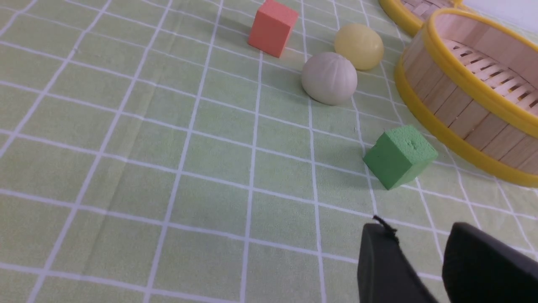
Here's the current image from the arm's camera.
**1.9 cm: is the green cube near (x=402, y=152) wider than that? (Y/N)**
Y

